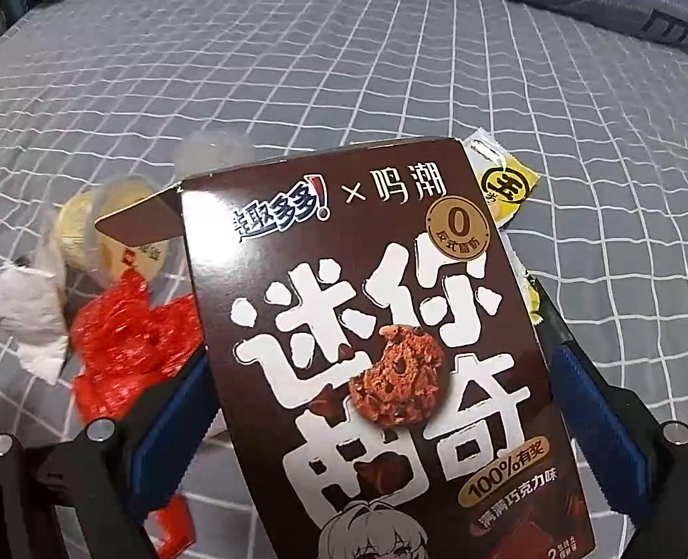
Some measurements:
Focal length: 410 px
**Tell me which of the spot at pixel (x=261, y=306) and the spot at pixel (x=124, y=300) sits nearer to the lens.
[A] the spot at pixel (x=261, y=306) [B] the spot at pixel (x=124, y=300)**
[A]

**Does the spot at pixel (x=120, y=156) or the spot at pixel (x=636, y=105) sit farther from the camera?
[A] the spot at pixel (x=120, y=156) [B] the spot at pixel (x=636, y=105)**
[B]

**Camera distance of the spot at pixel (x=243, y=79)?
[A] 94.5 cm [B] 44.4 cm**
[B]

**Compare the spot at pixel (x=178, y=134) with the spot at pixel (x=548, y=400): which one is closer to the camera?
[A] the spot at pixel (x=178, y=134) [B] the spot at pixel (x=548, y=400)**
[B]

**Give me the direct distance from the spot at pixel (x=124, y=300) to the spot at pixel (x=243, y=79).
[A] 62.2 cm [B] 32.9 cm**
[B]

